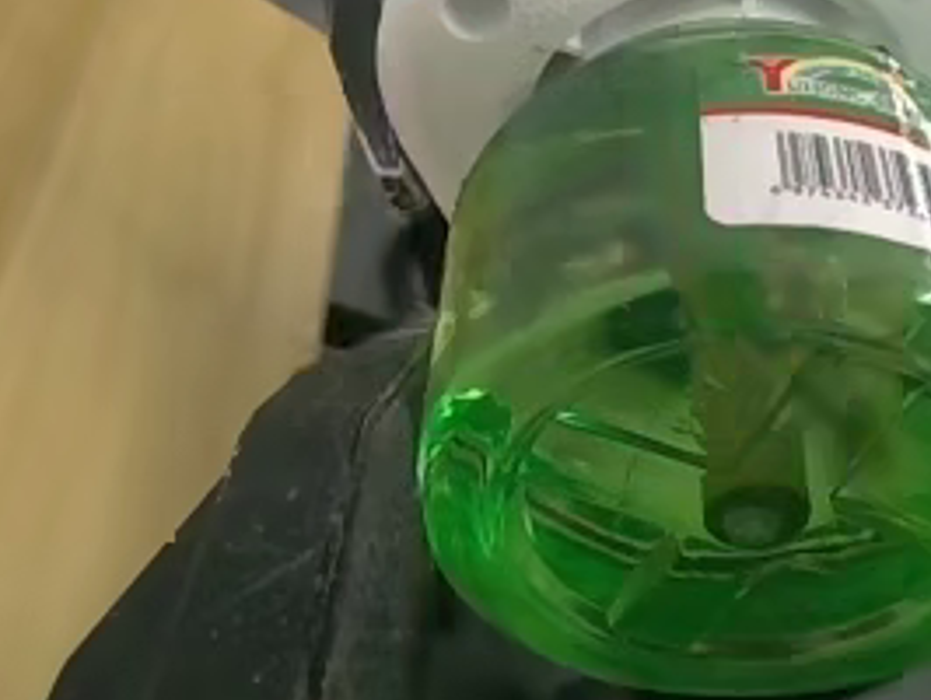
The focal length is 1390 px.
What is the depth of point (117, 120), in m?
0.461
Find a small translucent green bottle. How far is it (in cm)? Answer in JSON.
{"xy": [750, 435], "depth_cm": 8.2}
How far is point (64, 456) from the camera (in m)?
0.362
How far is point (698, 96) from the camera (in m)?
0.090
